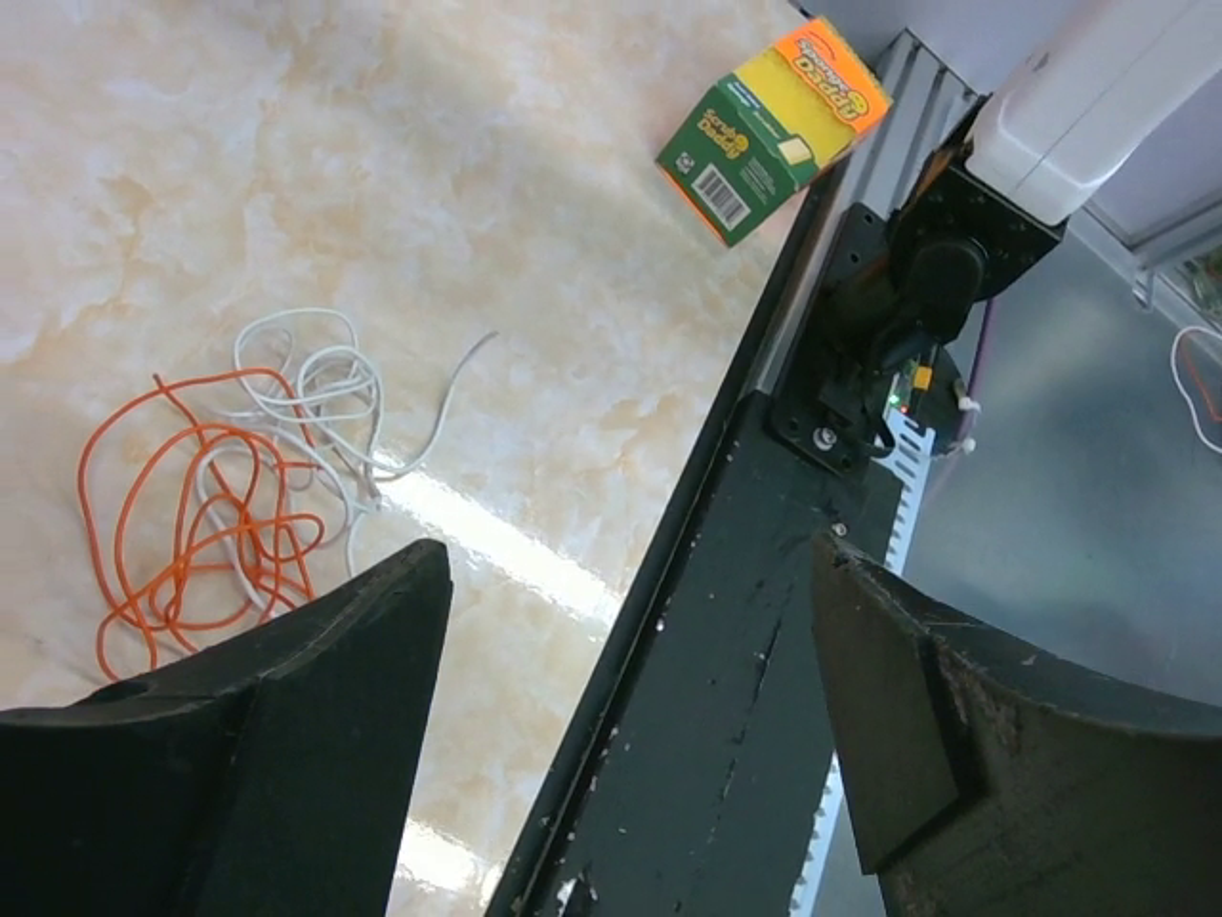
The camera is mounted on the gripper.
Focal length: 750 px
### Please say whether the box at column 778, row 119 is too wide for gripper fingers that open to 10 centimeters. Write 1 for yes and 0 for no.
0

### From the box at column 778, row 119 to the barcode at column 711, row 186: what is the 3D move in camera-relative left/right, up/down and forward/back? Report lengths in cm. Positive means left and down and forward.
+3.3, +2.6, +2.8

